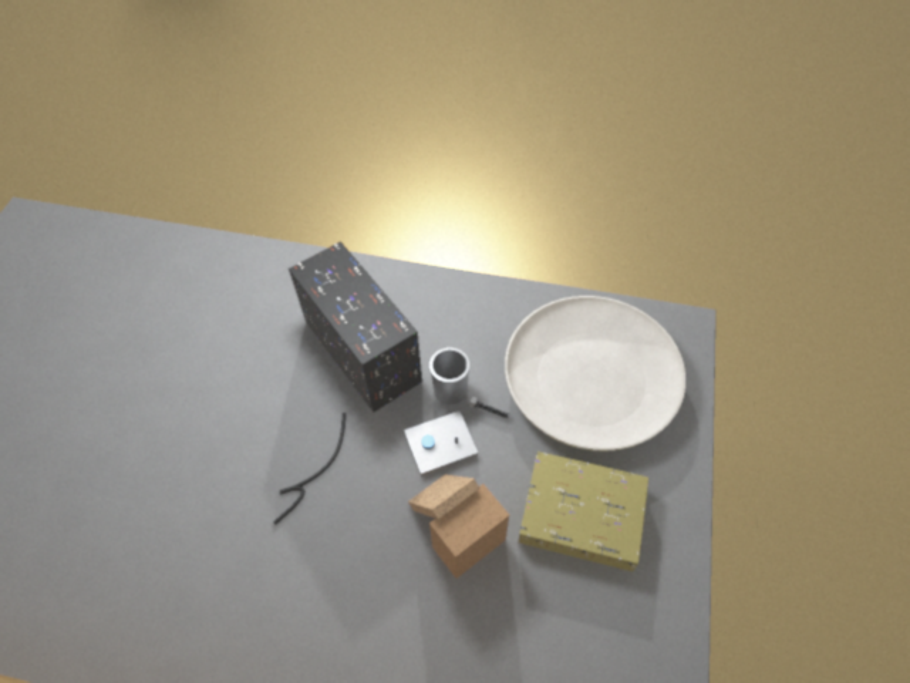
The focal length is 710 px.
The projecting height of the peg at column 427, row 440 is 9 mm.
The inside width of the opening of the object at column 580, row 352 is 272 mm.
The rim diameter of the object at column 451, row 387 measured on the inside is 53 mm.
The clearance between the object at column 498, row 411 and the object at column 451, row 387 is 12 mm.
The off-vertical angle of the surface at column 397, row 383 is 0 degrees.
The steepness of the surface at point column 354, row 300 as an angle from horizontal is 0 degrees.
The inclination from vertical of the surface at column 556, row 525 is 90 degrees.
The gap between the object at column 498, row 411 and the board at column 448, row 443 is 18 mm.
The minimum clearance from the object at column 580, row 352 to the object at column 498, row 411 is 19 mm.
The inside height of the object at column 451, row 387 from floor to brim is 73 mm.
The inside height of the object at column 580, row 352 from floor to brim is 34 mm.
